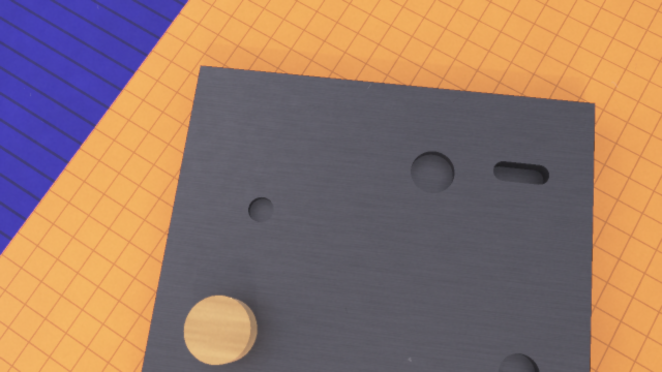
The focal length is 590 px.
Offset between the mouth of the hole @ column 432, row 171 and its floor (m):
0.005 meters
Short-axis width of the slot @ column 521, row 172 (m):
0.009 meters
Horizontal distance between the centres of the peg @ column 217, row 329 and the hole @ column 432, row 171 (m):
0.115 meters
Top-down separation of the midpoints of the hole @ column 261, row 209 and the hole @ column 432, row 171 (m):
0.079 meters
